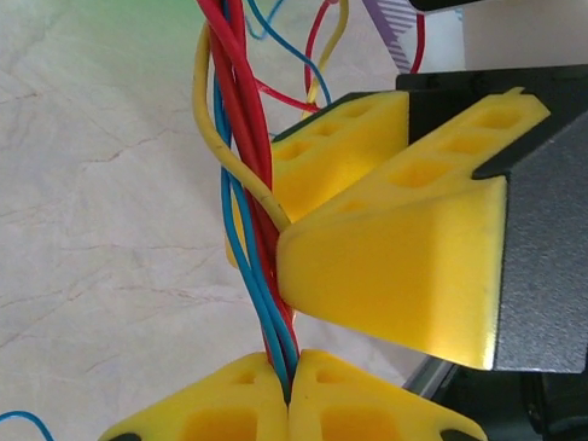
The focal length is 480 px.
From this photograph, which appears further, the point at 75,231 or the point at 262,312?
the point at 75,231

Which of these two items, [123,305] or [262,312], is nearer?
[262,312]

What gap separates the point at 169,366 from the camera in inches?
10.07

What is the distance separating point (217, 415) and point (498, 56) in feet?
0.416

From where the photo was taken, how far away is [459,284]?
78 mm

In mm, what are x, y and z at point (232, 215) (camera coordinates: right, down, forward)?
(-13, -1, 98)

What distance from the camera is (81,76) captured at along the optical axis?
0.918 ft

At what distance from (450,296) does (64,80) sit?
0.268 meters

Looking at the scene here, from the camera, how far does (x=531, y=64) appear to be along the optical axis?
0.439 ft

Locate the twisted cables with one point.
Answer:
[246,151]

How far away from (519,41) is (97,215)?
0.711 feet

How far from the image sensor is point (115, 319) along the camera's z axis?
244 millimetres

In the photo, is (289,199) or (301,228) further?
(289,199)

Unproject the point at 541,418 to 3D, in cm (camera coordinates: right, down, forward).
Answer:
(18.0, 14.4, 35.1)

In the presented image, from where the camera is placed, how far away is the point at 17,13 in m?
0.264

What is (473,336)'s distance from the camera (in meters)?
0.080

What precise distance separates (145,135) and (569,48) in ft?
0.791

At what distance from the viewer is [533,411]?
36.0 cm
